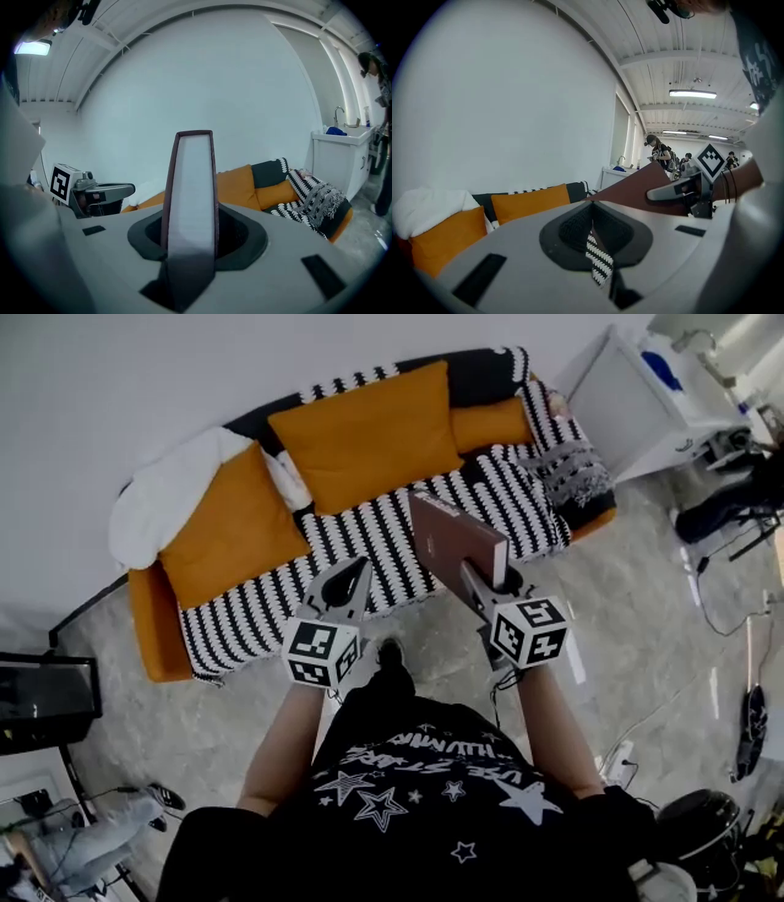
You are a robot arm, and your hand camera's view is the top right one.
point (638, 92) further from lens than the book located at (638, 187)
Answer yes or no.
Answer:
yes
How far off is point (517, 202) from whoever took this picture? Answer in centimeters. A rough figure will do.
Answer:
Somewhere near 42 cm.
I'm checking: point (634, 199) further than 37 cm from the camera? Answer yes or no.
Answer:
no
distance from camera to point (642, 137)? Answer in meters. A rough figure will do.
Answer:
Somewhere near 4.64 m.
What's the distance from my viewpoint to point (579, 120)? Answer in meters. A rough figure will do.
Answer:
Approximately 0.96 m.
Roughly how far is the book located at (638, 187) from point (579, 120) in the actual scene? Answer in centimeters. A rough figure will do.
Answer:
Around 93 cm.
